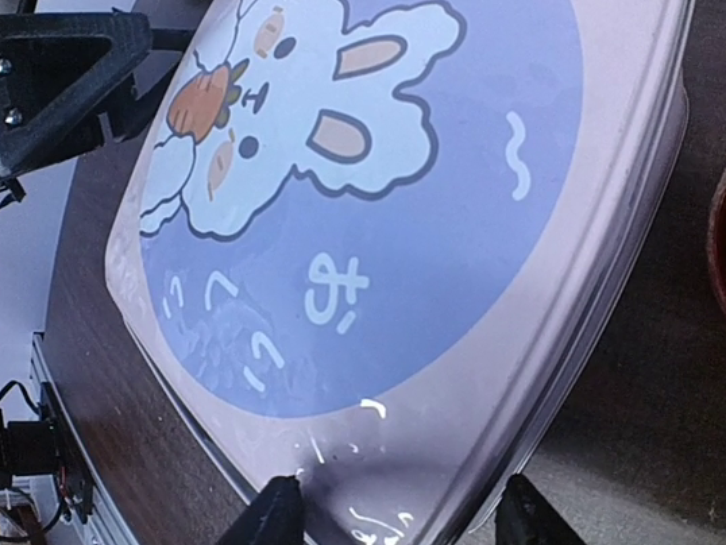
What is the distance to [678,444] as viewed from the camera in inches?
4.10

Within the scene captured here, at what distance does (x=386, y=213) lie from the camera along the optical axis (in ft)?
0.307

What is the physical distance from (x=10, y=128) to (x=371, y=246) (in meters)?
0.154

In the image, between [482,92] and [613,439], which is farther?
[613,439]

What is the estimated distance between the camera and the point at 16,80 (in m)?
0.134

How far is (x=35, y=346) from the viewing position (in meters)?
0.554

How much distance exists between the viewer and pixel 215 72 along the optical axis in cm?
15.0

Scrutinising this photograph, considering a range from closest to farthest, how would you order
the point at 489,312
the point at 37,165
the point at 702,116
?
1. the point at 489,312
2. the point at 702,116
3. the point at 37,165

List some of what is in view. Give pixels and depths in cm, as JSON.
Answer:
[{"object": "bunny lid", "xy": [398, 174], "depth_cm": 9.3}]

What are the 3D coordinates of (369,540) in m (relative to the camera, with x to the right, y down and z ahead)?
(0.001, 0.056, 0.085)

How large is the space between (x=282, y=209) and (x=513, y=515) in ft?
0.289

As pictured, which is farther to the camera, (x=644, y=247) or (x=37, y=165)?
(x=37, y=165)

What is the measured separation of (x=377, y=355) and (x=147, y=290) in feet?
0.346

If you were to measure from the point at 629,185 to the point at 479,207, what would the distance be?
2.8cm

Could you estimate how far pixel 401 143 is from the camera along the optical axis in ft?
0.308

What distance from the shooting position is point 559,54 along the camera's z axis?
7.6 cm

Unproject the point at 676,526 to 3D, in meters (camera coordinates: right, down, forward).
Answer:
(0.092, 0.078, 0.099)

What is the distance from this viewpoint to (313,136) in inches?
4.34
